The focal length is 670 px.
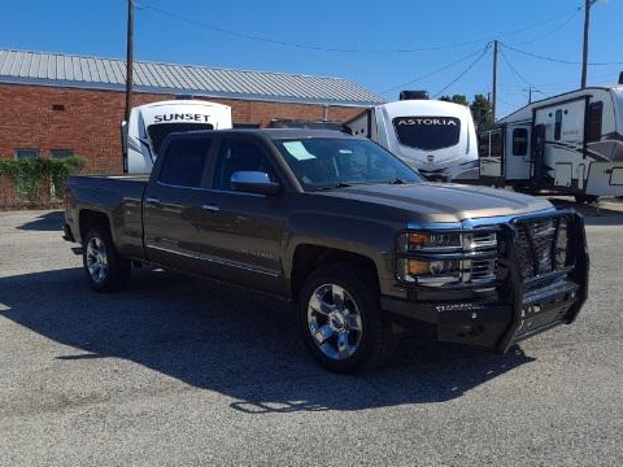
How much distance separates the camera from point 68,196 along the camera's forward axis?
866 centimetres

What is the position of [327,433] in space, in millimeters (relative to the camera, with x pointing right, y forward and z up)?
(97, 4023, -1200)

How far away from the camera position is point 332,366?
5.03 m

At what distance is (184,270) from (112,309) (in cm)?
110

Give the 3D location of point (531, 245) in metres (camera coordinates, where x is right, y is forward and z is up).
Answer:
(1.55, 4.77, -0.09)

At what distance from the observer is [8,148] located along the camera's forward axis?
28.2 metres

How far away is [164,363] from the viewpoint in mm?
5302

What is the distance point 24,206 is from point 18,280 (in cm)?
1325

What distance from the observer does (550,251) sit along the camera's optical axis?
16.7ft

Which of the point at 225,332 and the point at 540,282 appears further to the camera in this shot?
the point at 225,332

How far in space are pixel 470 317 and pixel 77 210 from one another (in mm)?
5700

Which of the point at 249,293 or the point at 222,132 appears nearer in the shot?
the point at 222,132

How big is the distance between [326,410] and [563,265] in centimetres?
225

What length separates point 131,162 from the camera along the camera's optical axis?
49.1 ft

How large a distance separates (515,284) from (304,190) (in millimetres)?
1808

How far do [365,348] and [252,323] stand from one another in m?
2.00

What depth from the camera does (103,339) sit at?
19.6ft

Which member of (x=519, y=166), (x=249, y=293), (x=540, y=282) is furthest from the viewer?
(x=519, y=166)

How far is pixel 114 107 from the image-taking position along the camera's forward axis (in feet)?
98.6

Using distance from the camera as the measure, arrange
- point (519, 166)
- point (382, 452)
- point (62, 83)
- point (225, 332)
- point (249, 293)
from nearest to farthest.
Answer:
1. point (382, 452)
2. point (225, 332)
3. point (249, 293)
4. point (519, 166)
5. point (62, 83)

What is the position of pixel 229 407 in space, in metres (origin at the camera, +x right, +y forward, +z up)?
(-0.54, 4.41, -1.15)

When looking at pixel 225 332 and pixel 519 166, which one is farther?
pixel 519 166

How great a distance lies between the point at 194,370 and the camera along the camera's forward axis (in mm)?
5152
